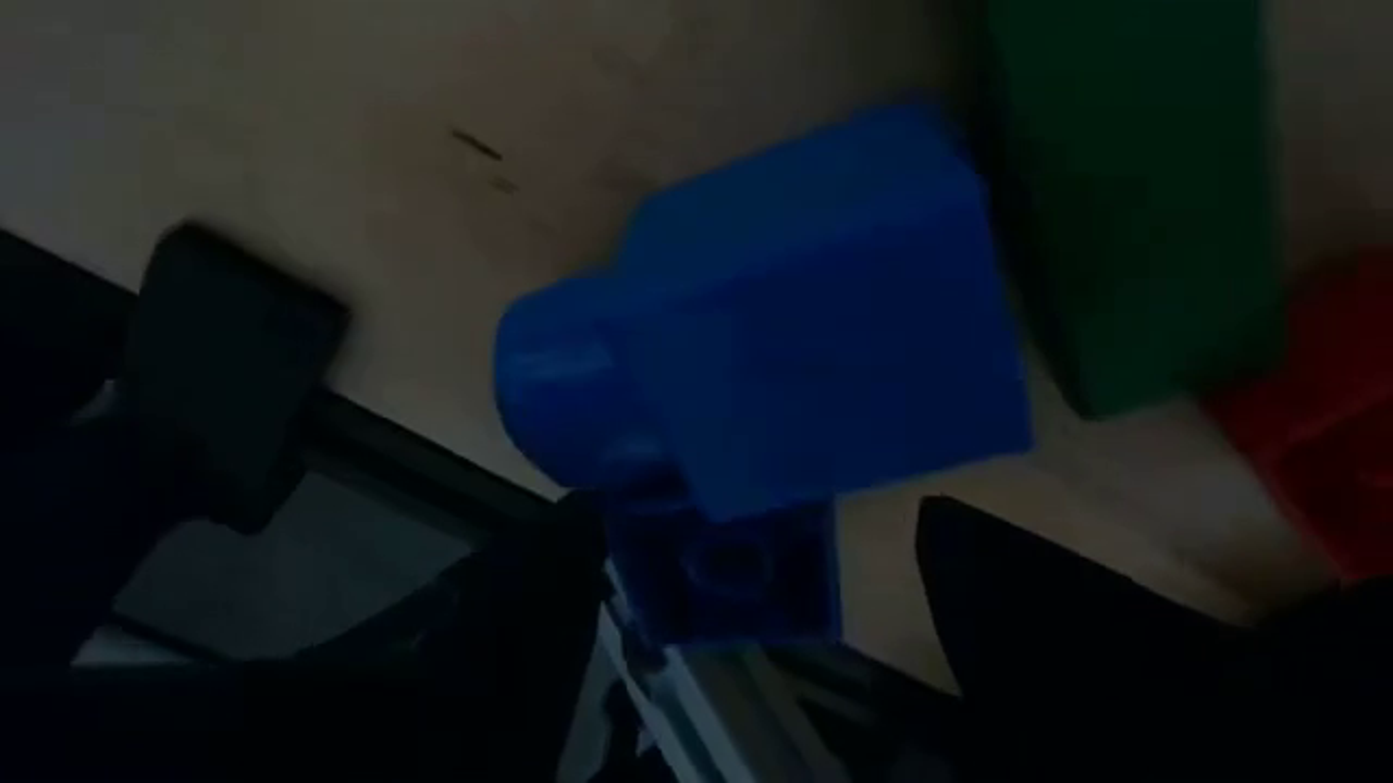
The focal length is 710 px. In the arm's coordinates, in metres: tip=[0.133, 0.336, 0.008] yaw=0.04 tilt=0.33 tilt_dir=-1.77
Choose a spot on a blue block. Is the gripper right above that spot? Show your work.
Blue block: pixel (765, 368)
Going straight down, the gripper lands at: (771, 515)
Offset right in the image ≈ -0.002 m
Offset up in the image ≈ 0.041 m
Image right, in the arm's axes = (cos(yaw), sin(yaw)) = (cos(0.04), sin(0.04)) = (0.999, 0.040)
Image up, in the arm's axes = (-sin(yaw), cos(yaw)) = (-0.040, 0.999)
Move = offset right × image right + offset up × image up = -0.002 × (0.999, 0.040) + 0.041 × (-0.040, 0.999) = (-0.004, 0.041) m
Goal = tip + move = (0.133, 0.336) + (-0.004, 0.041) = (0.129, 0.377) m
Distance to move = √((-0.004)² + 0.041²) = 0.041 m
Lined up (within 0.02 m)? 0.041 ≥ 0.02, so no
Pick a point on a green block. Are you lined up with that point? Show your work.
Green block: pixel (1132, 196)
Going straight down, the gripper lands at: (771, 515)
Offset right in the image ≈ 0.034 m
Offset up in the image ≈ 0.054 m
Image right, in the arm's axes = (cos(yaw), sin(yaw)) = (cos(0.04), sin(0.04)) = (0.999, 0.040)
Image up, in the arm's axes = (-sin(yaw), cos(yaw)) = (-0.040, 0.999)
Move = offset right × image right + offset up × image up = 0.034 × (0.999, 0.040) + 0.054 × (-0.040, 0.999) = (0.032, 0.055) m
Goal = tip + move = (0.133, 0.336) + (0.032, 0.055) = (0.165, 0.391) m
Distance to move = √(0.032² + 0.055²) = 0.064 m
Lined up (within 0.02 m)? 0.064 ≥ 0.02, so no
